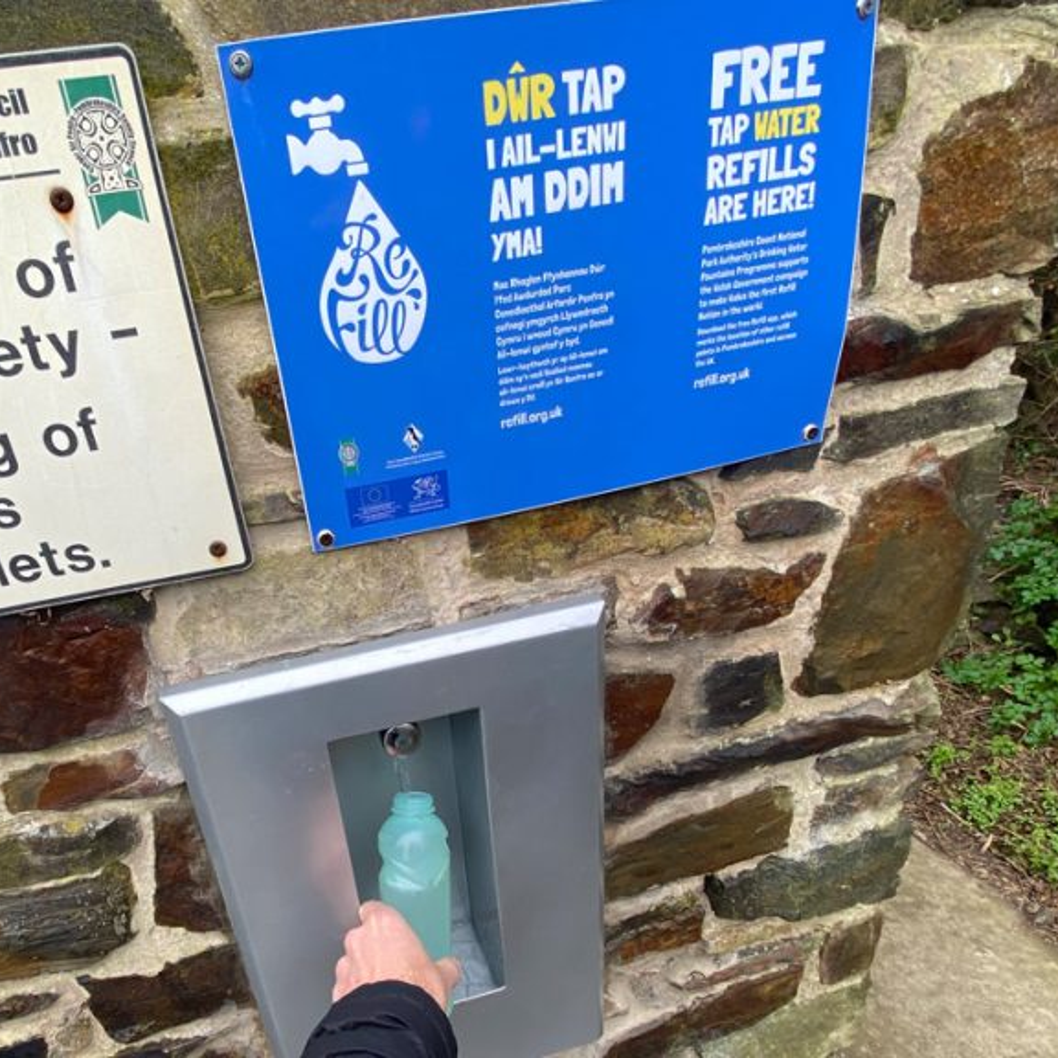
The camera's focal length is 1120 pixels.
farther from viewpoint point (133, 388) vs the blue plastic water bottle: blue plastic water bottle
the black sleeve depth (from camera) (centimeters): 90.8
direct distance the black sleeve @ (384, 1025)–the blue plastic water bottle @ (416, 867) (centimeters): 18.5
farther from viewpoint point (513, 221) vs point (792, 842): point (792, 842)
